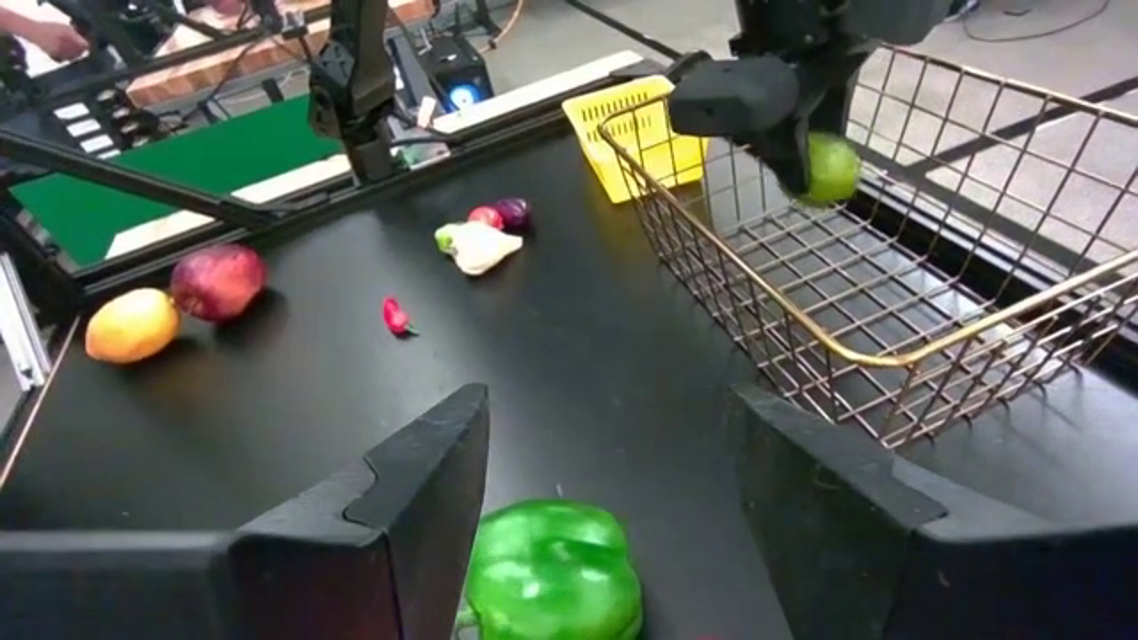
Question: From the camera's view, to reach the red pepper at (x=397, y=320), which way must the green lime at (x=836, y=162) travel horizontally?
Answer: Left.

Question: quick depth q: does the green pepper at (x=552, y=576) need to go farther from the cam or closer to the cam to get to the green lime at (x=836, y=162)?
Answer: Farther.

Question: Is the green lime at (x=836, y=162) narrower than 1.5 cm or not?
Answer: No.

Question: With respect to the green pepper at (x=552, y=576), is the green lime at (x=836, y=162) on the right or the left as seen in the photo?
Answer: Right.

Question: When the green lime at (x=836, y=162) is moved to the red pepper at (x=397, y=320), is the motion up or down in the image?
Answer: Down.

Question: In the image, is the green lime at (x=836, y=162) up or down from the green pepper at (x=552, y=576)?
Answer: Up.

